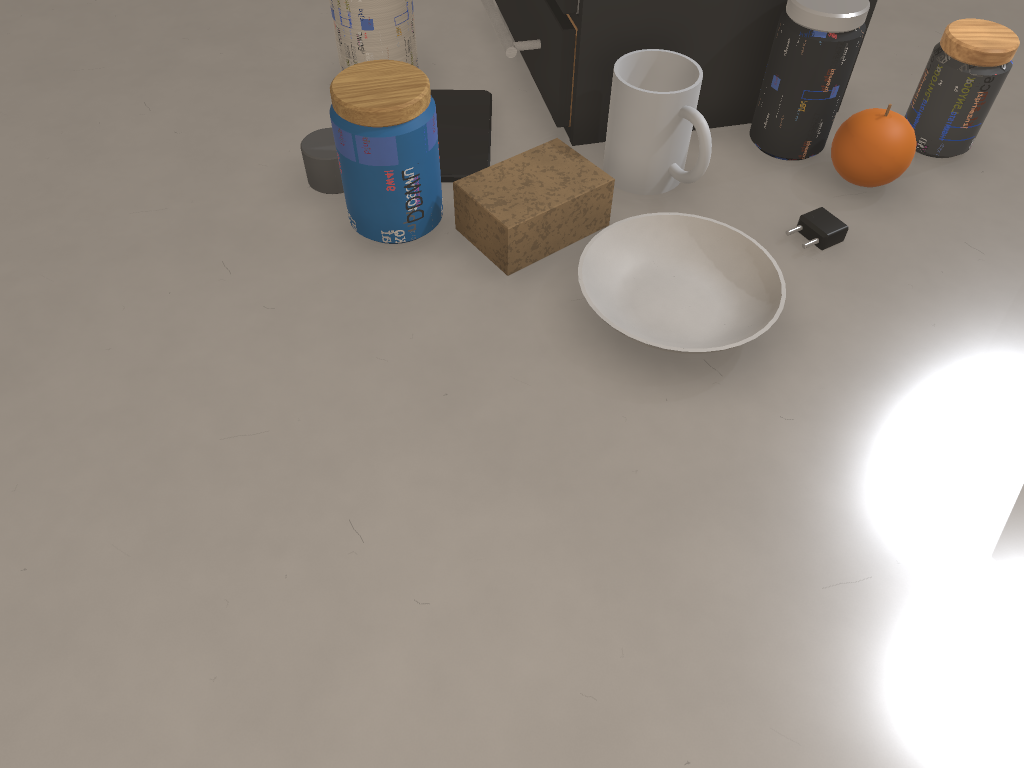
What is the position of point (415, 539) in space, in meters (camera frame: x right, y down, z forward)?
(-0.058, 0.093, 0.474)

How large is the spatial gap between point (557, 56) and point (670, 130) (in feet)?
0.431

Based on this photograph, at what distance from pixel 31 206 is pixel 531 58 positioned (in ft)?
1.563

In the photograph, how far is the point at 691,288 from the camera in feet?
2.008

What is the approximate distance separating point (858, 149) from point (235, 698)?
618mm

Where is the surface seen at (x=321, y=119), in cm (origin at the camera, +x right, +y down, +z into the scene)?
(-18.4, -25.6, 76.9)

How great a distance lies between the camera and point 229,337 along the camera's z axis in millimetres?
580

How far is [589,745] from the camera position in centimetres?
39.9

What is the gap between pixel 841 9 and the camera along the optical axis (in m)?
0.632

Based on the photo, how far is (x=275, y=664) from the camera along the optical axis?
0.425 m

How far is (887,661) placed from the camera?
1.405ft

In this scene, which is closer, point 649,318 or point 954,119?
point 649,318

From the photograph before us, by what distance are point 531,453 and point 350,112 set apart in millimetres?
273

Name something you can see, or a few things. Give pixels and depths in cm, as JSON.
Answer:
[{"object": "bowl", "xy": [681, 282], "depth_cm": 61.6}, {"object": "jar", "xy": [387, 150], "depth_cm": 57.7}]

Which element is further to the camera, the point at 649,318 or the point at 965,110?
the point at 965,110

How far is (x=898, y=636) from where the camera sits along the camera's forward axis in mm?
437

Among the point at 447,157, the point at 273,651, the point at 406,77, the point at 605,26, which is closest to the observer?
the point at 273,651

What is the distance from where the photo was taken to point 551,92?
739 mm
